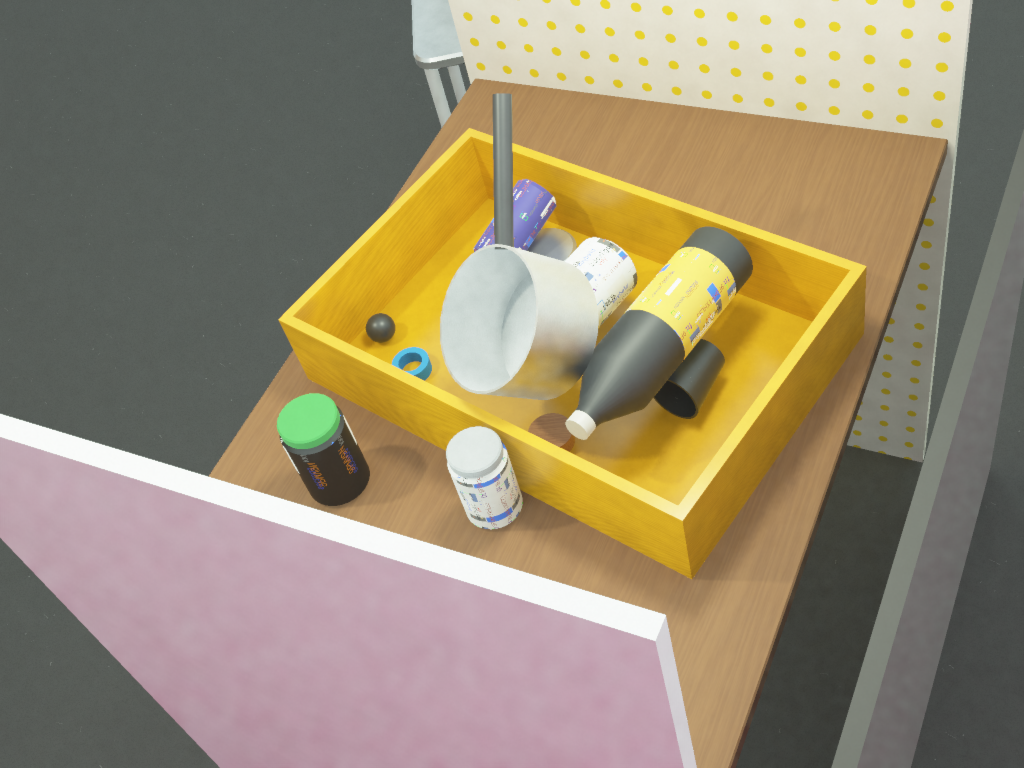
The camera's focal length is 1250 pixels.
Q: which of pixel (x=281, y=340) and the jar at pixel (x=484, y=477) does the camera see from farther away
A: pixel (x=281, y=340)
Q: Tell me which of pixel (x=129, y=202) and the cup at pixel (x=691, y=381) sits nearer to the lens.
A: cup at pixel (x=691, y=381)
Q: Any idea how far the pot at pixel (x=506, y=304) is from pixel (x=281, y=340)? [meters]
A: 1.41
